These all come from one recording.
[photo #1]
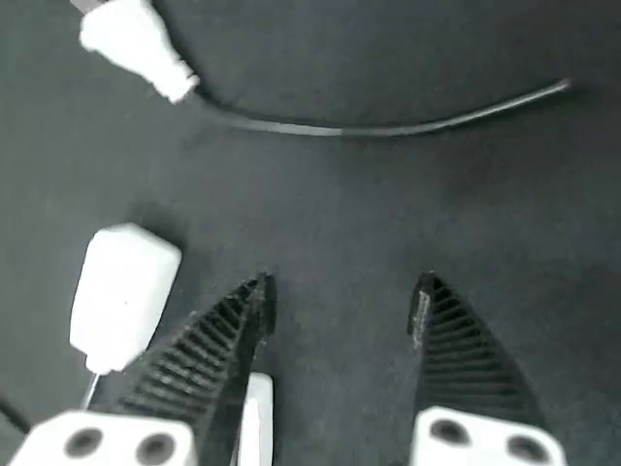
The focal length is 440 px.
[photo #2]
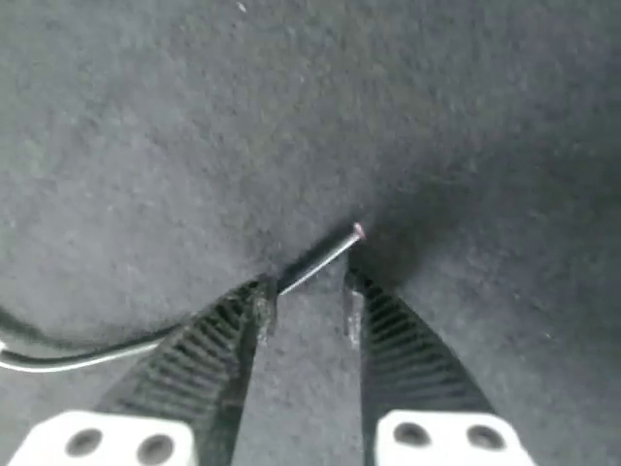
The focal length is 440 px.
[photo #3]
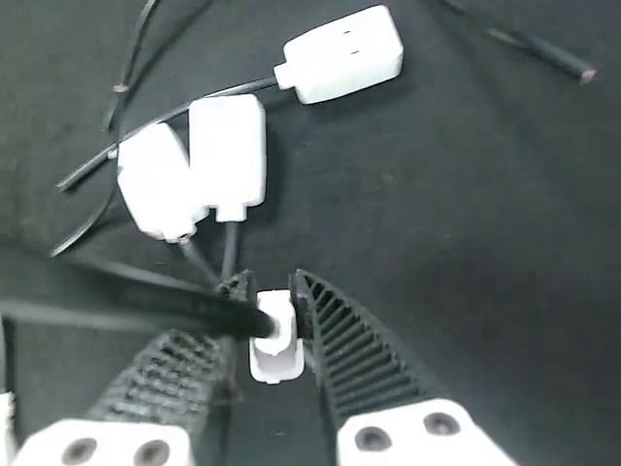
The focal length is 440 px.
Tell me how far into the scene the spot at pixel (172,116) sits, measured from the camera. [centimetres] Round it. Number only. 23
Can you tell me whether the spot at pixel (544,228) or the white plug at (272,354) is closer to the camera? white plug at (272,354)
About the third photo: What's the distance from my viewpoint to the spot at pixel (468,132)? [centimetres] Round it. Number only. 20
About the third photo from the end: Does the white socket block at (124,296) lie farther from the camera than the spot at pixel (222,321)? Yes
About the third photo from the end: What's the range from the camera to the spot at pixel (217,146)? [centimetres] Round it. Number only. 17
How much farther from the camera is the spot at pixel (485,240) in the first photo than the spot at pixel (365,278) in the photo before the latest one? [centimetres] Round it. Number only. 3
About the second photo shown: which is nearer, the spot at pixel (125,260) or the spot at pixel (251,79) spot at pixel (251,79)
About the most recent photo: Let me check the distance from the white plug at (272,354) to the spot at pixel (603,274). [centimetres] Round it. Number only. 14
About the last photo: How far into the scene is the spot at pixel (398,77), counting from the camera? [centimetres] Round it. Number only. 22
